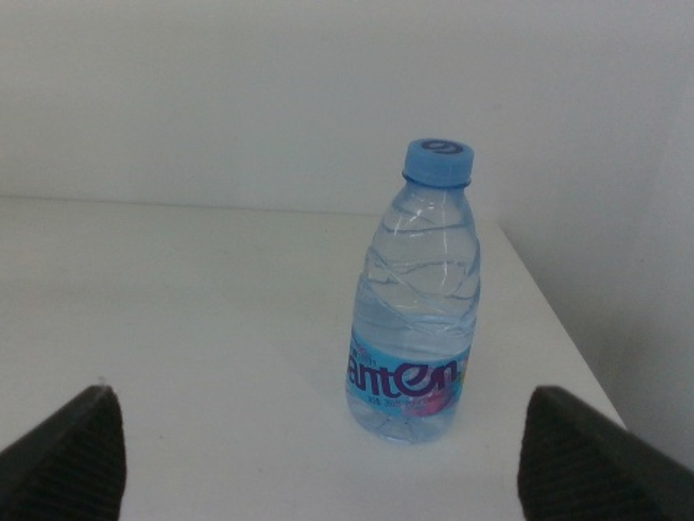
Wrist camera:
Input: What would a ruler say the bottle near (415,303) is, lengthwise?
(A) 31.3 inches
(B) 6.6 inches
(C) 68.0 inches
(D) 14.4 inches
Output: B
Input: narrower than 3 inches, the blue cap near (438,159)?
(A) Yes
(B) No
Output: A
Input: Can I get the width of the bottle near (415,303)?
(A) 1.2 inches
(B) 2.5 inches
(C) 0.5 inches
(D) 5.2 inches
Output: B
